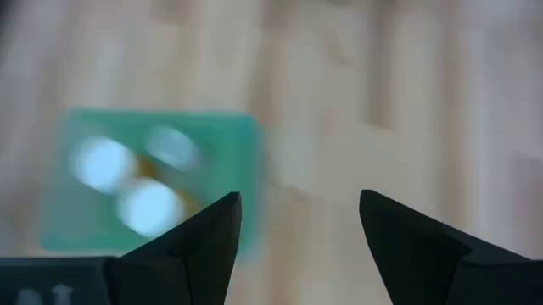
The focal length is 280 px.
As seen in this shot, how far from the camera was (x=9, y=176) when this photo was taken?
1.014 ft

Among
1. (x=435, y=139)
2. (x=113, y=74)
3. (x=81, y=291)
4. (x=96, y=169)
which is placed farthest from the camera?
(x=113, y=74)

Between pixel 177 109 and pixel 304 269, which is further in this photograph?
pixel 177 109

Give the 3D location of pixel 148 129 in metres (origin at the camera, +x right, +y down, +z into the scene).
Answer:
(-0.135, -0.028, 0.293)

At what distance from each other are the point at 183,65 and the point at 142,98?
0.206 ft

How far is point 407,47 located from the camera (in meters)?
0.334

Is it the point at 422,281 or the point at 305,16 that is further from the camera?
the point at 305,16

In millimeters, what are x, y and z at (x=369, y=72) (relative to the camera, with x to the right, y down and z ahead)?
(114, -100, 328)

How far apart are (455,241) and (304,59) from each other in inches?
11.91

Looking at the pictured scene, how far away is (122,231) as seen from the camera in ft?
0.958

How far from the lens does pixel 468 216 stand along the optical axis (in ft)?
0.951

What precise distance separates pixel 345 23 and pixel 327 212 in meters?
0.235

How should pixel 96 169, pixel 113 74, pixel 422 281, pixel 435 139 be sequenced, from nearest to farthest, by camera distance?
pixel 422 281 → pixel 96 169 → pixel 435 139 → pixel 113 74

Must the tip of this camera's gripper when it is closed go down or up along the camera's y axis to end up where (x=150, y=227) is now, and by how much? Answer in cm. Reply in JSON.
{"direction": "down", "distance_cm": 4.1}

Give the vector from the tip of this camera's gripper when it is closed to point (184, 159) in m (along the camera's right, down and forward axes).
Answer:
(-0.093, -0.015, 0.146)

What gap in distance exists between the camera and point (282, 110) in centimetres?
32.0

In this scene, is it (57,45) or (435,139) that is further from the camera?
(57,45)

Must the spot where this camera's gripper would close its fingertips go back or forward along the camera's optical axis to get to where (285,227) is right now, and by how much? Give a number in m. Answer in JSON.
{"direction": "forward", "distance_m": 0.182}

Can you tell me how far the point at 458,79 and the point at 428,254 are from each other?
0.338 metres

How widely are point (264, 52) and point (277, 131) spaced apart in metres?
0.102

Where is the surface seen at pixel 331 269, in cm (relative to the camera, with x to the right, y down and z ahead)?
(5.9, 11.8, 28.2)

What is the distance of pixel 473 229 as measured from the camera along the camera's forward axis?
28.7cm

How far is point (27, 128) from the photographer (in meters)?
0.321

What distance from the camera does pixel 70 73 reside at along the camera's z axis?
1.099 ft

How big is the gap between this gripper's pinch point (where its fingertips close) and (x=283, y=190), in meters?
0.191

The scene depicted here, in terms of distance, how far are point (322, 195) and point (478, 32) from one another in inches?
11.20

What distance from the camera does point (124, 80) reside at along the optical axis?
0.331 metres
